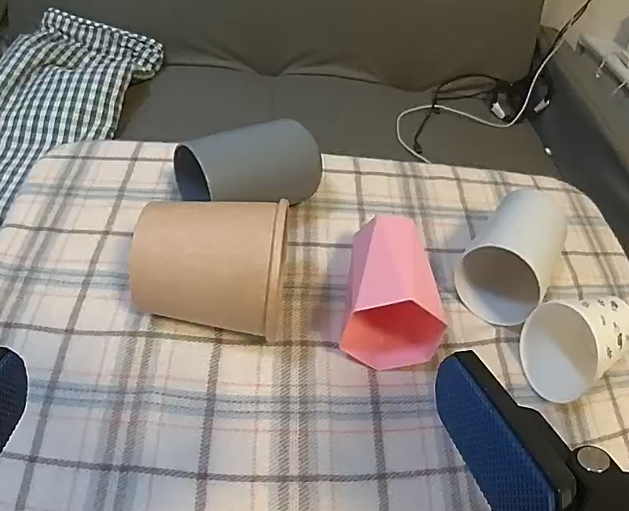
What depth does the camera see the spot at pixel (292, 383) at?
12.0 inches
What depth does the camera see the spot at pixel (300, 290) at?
14.0 inches
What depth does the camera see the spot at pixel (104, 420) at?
10.3 inches
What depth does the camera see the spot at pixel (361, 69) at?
38.1 inches
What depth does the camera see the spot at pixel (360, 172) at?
18.0 inches
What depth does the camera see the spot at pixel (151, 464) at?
9.9 inches
